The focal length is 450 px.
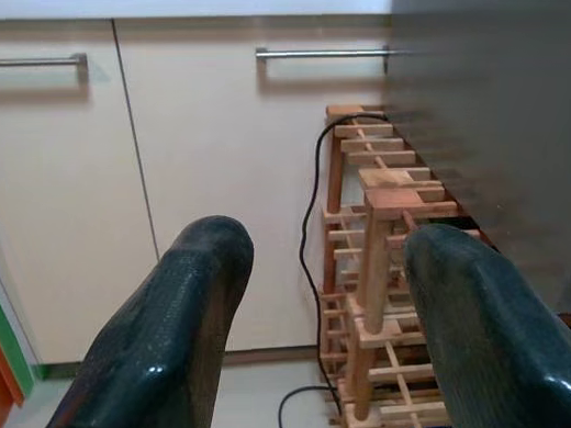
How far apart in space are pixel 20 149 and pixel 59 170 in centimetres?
6.2

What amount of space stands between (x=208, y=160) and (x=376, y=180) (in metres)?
0.320

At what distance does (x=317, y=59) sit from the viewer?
2.087ft

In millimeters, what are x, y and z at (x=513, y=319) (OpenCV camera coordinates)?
(33, 15, 66)

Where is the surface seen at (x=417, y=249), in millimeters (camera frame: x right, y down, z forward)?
(29, 8, 99)

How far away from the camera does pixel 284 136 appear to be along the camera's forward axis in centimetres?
69.8

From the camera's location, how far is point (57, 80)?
2.060ft

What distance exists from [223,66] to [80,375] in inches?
24.30

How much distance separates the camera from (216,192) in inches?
29.27

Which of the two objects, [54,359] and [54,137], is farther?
[54,359]

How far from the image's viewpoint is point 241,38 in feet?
2.006

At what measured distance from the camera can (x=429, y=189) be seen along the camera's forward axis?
45.7 centimetres

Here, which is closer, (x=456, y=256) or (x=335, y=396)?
(x=456, y=256)

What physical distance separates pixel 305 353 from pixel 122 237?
19.70 inches

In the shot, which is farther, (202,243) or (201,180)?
(201,180)

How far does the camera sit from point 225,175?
0.727 m

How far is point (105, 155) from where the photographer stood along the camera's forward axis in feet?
2.279

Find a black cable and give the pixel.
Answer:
(301, 250)
